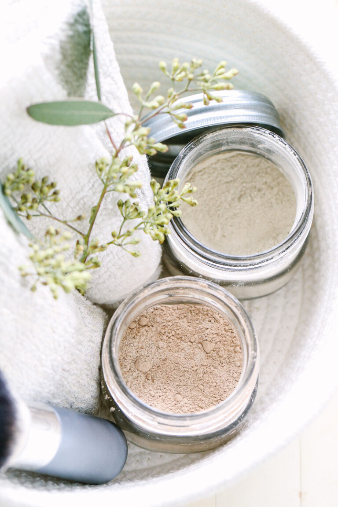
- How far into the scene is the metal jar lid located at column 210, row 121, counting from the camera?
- 35.4 centimeters.
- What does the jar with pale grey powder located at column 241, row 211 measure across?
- 6.5 centimeters.
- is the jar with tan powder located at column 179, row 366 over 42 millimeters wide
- Yes.
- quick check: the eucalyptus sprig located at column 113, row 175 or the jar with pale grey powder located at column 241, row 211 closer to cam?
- The eucalyptus sprig.
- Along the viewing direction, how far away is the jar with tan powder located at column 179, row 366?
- 35.3 centimeters.
